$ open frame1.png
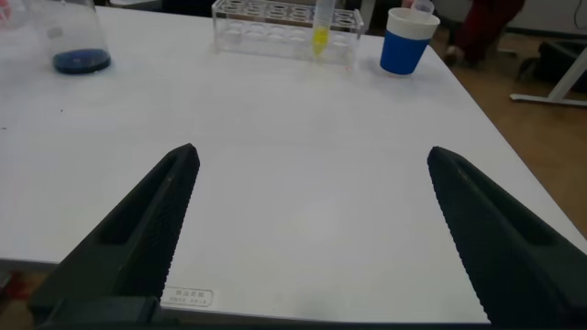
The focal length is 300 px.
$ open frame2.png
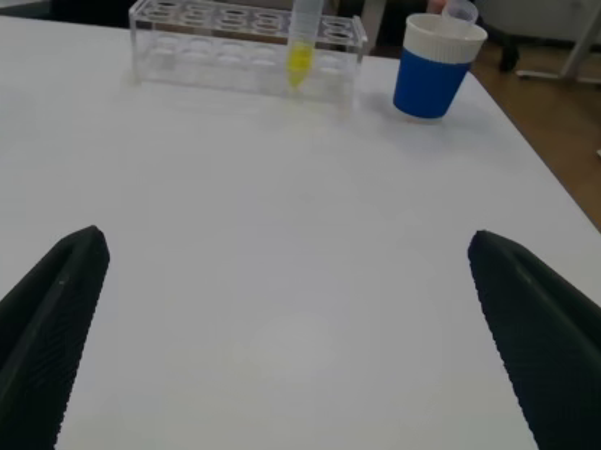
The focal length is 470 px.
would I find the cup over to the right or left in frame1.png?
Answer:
Right.
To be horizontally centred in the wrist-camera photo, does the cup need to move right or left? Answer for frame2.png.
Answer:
Left.
